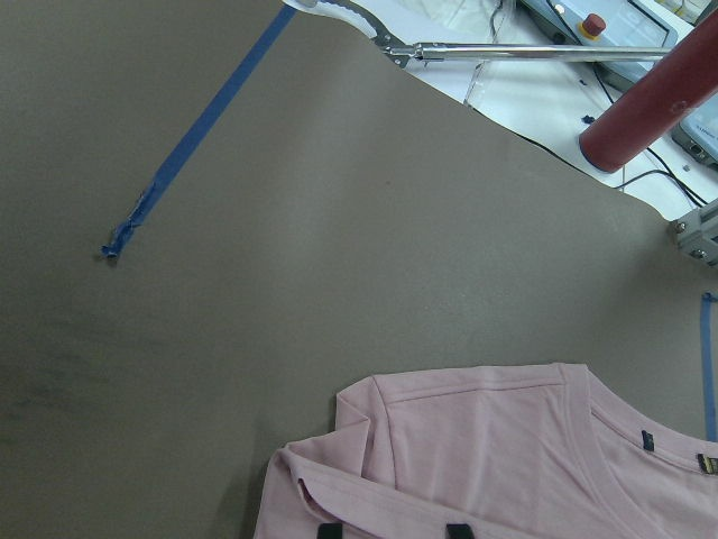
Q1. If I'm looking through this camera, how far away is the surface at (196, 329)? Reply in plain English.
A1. I'd say 264 millimeters.

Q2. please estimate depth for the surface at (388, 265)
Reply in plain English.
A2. 325 millimeters.

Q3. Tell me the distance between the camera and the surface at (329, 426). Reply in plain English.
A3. Looks like 267 millimeters.

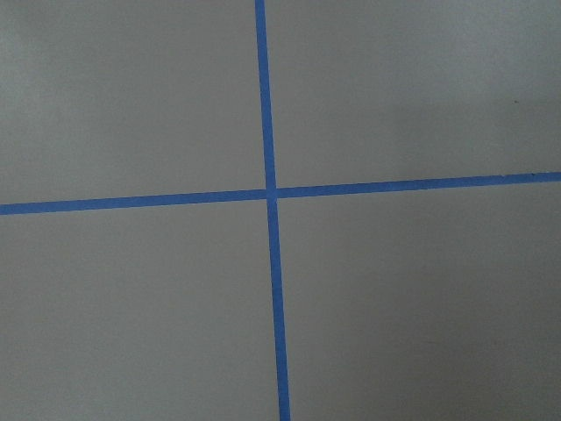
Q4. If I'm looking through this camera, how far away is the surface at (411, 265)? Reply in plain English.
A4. I'd say 400 millimeters.

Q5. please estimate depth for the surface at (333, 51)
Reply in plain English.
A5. 418 millimeters.

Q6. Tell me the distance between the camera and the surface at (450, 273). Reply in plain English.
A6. Looks like 401 millimeters.

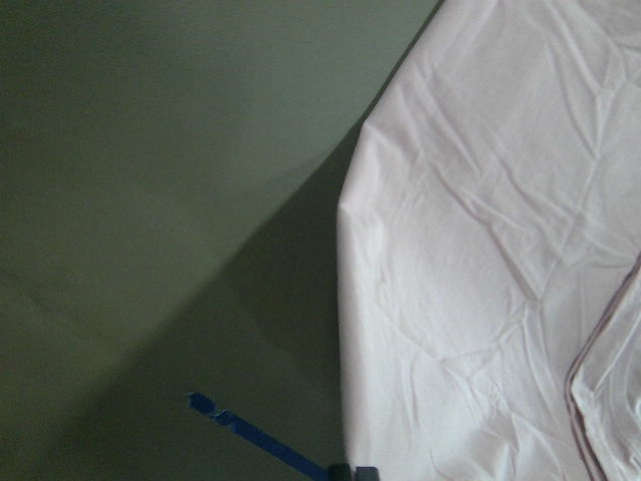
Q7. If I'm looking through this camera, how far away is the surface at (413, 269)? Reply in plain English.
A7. I'd say 328 millimeters.

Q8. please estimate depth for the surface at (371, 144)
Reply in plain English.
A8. 312 millimeters.

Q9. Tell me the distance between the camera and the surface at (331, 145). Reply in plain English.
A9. Looks like 305 millimeters.

